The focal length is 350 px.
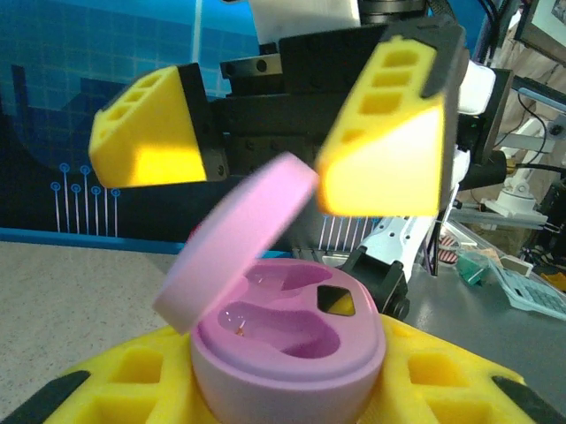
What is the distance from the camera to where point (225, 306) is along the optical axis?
0.240ft

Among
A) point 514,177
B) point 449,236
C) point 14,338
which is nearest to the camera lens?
point 14,338

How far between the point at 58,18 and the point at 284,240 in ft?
1.836

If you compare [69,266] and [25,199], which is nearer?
[69,266]

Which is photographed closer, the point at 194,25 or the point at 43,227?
the point at 194,25

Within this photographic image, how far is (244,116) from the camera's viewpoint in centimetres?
18.1

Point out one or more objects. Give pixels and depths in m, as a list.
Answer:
- lilac round plastic charging case [292, 367]: 0.059 m

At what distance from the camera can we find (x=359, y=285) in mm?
88

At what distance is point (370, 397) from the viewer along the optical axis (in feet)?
0.217

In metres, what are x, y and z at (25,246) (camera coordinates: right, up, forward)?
(-0.455, -0.063, 0.602)

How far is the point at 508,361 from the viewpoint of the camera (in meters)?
0.505

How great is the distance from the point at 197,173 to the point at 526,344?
0.624 metres

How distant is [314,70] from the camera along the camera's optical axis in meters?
0.150

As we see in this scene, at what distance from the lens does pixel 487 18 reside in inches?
23.47

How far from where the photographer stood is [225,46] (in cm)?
59.8

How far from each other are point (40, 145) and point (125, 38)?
0.251m

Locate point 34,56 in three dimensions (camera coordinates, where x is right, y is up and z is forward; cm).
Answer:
(-41.7, 26.0, 57.3)

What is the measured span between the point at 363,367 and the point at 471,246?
3.192ft
